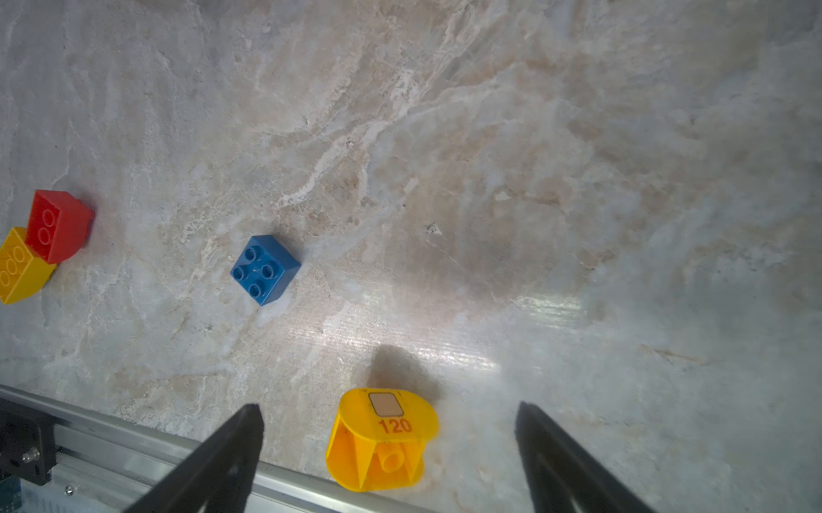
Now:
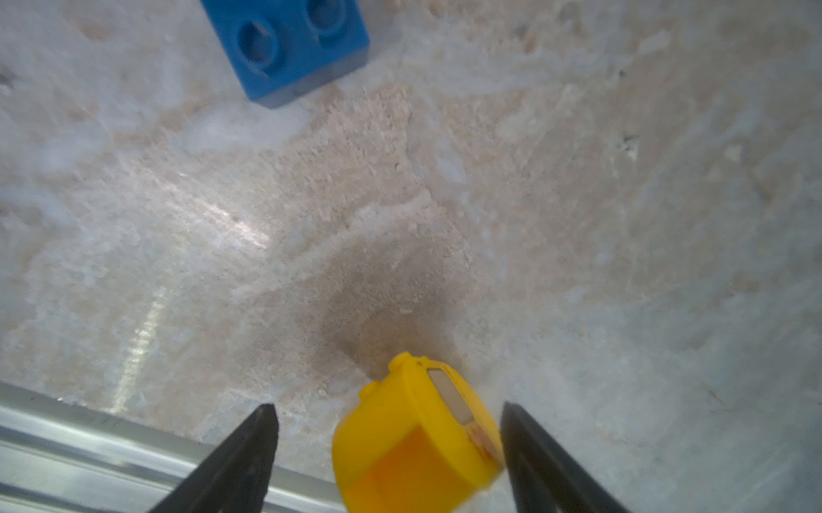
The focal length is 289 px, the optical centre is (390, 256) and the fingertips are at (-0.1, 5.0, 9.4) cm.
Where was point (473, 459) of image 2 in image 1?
[377, 431]
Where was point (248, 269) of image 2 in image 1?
[293, 367]
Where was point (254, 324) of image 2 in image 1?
[304, 395]
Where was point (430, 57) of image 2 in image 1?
[321, 250]
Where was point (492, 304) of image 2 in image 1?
[412, 343]
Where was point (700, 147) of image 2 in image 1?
[476, 206]
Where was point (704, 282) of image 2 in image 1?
[555, 271]
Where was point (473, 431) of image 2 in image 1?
[392, 419]
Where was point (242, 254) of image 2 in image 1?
[288, 361]
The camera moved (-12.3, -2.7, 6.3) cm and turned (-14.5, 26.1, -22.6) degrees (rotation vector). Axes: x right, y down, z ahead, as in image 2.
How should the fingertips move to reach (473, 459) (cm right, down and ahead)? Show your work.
Same point in image 1: (377, 431)
Lens distortion: small
Without the rotation = (377, 431) rotated by (14.5, -26.1, 22.6) degrees = (184, 319)
Parallax in x = 184 - 473 = -289 px
Pixels from centre = 184 - 390 = -206 px
Depth = (focal length * move right - pixels from centre * move ahead) / parallax = (289 * (-12.3) - (-206) * 6.3) / (-289) = (-3554.7 - (-1297.8)) / (-289) = -2256.9 / (-289) = 7.8 cm
Right of the camera: about 2.3 cm
Down from the camera: about 5.2 cm
From the fingertips = (right, down, depth) - fingertips = (2.3, 5.2, 7.8) - (-0.1, 5.0, 9.4) = (2.4, 0.2, -1.6) cm
Between the fingers? maybe
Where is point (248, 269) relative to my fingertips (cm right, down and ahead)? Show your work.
Same point in image 1: (293, 367)
Lens distortion: small
Without the rotation = (293, 367) rotated by (14.5, -26.1, 22.6) degrees = (83, 225)
Parallax in x = 83 - 248 = -165 px
Pixels from centre = 83 - 390 = -307 px
Depth = (focal length * move right - pixels from centre * move ahead) / parallax = (289 * (-12.3) - (-307) * 6.3) / (-165) = (-3554.7 - (-1934.1)) / (-165) = -1620.6 / (-165) = 9.8 cm
Right of the camera = (x - centre x) * depth / focal length = (248 - 390) * 9.8 / 289 = -4.8 cm
Down from the camera = (y - centre y) * depth / focal length = (269 - 256) * 9.8 / 289 = 0.4 cm
From the fingertips = (right, down, depth) - fingertips = (-4.8, 0.4, 9.8) - (-0.1, 5.0, 9.4) = (-4.7, -4.6, 0.4) cm
Between the fingers? no
